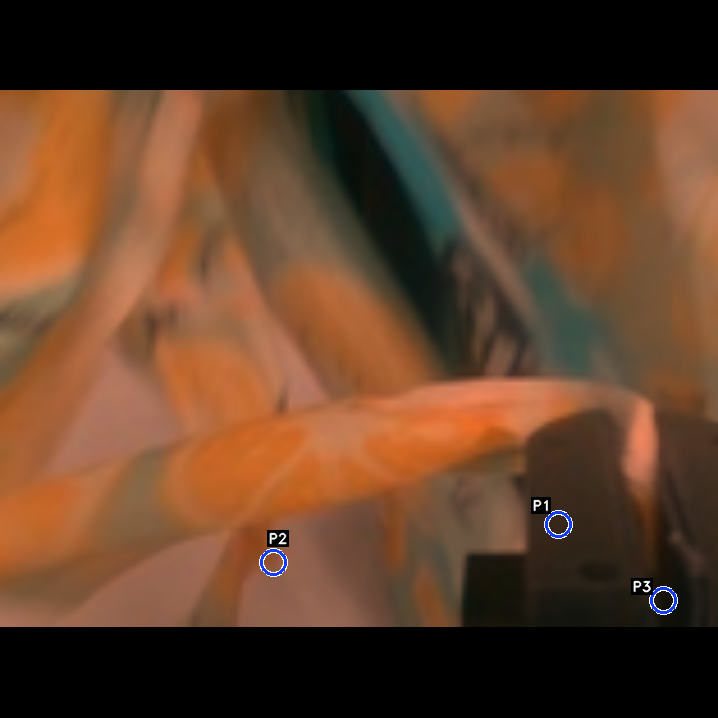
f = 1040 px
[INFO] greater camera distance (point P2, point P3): point P2
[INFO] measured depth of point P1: 8.6 centimeters
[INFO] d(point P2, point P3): 30.9 centimeters
